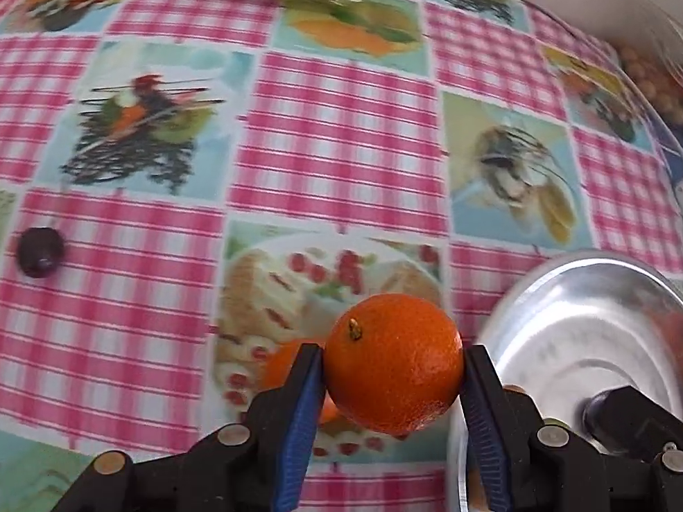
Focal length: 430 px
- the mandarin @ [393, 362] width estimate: 37mm
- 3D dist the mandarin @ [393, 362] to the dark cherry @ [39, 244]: 174mm
